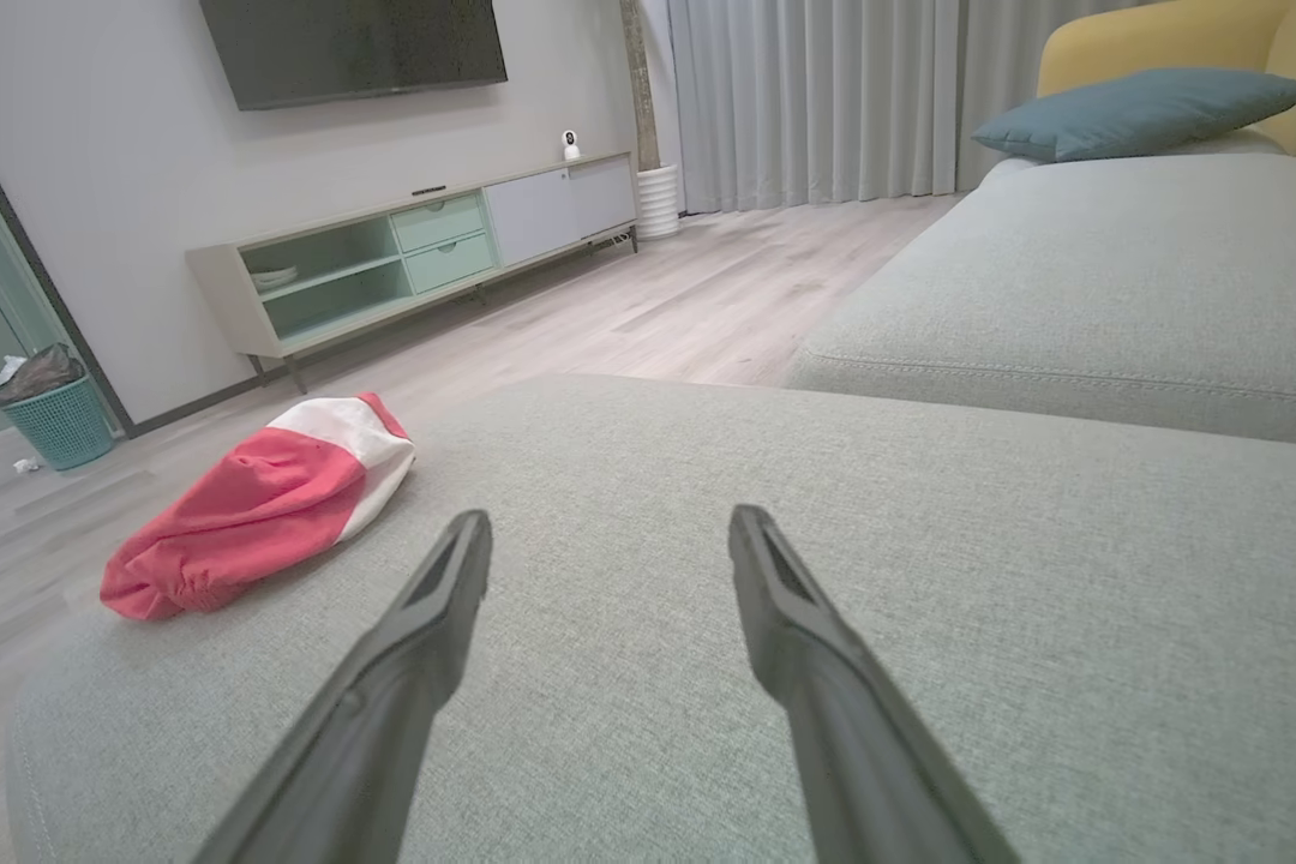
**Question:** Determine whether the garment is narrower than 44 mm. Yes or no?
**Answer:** no

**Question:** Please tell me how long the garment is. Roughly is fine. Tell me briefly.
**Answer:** Probably 191 mm.

